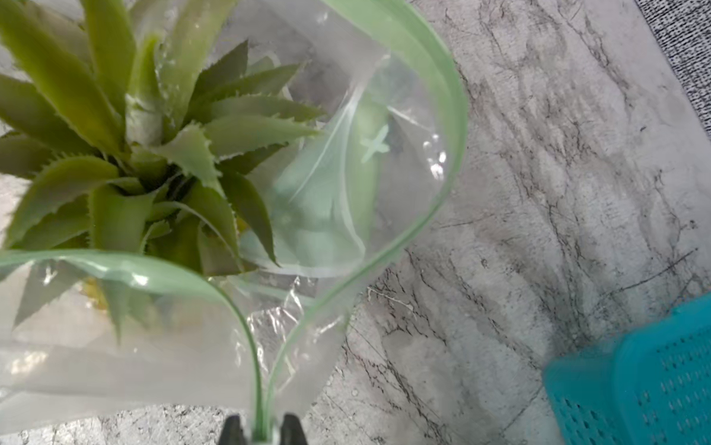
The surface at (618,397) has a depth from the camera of 28 cm.
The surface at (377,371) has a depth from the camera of 34 cm.
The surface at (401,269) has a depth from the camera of 36 cm.
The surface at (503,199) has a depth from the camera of 41 cm.
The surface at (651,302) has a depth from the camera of 44 cm.
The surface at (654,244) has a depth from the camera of 45 cm.
